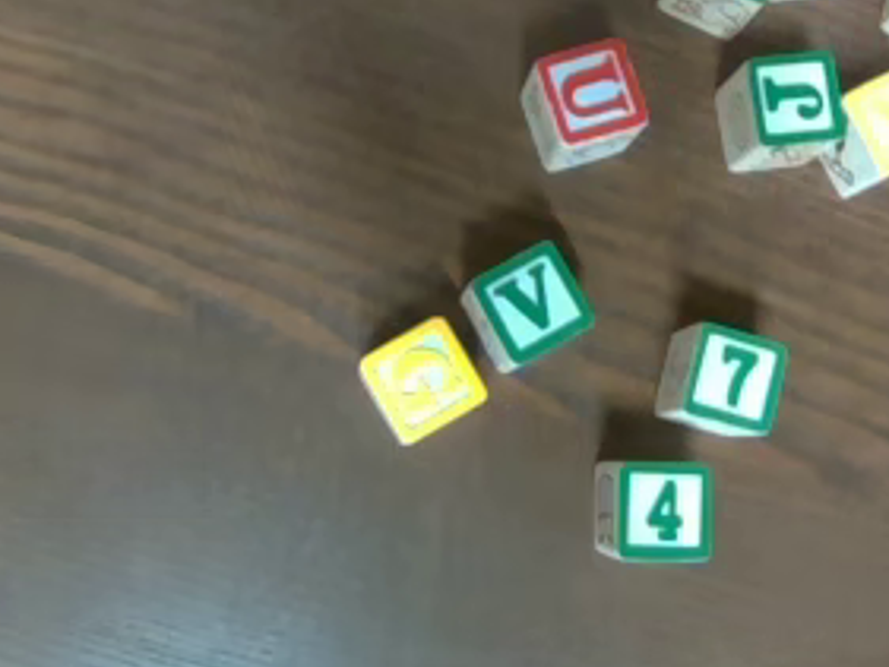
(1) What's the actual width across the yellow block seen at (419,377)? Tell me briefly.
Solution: Something like 3.1 cm.
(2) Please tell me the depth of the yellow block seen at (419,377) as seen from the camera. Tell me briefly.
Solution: About 31.6 cm.
